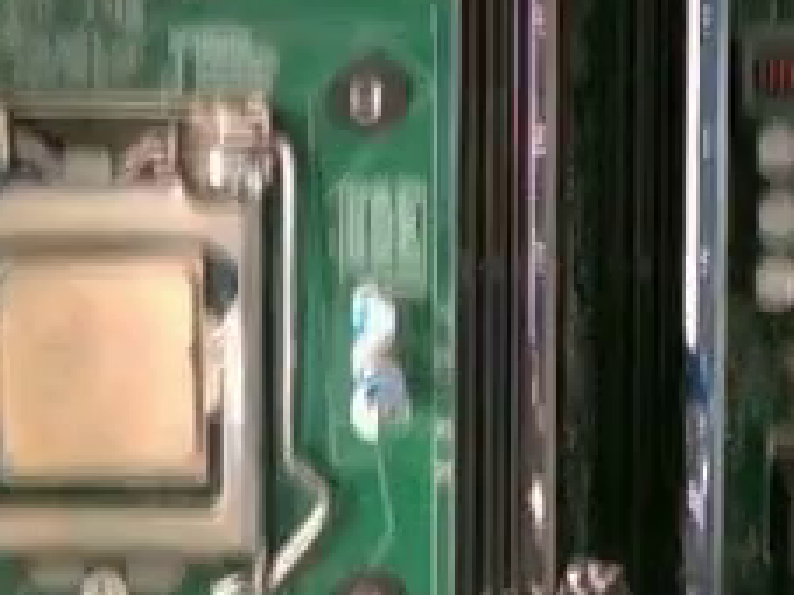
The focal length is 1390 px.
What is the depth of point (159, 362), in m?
0.20
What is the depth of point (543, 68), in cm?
19.5
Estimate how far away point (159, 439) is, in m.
0.20
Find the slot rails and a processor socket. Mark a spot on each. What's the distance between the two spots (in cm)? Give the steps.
Slot rails: at (599, 197), depth ~ 19.5 cm
Processor socket: at (99, 369), depth ~ 19.8 cm
Difference in the image plane ~ 7.5 cm
Depth difference = 19.8 - 19.5 = 0.3 cm
Distance = sqrt(difference in the image plane**2 + depth difference**2) = sqrt(7.5**2 + 0.3**2) = 7.5 cm
